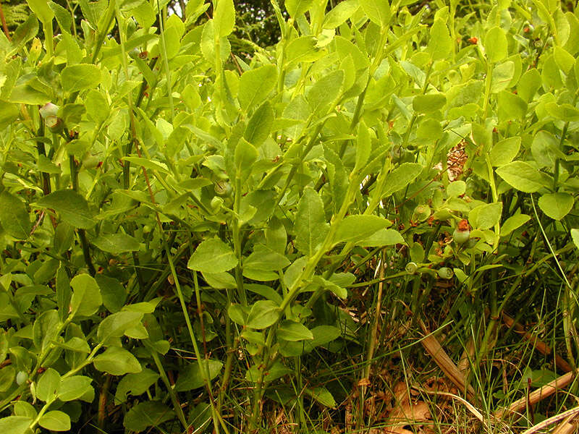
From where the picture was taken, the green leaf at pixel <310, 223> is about 12 inches away.
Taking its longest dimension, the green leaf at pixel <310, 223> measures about 1 inch.
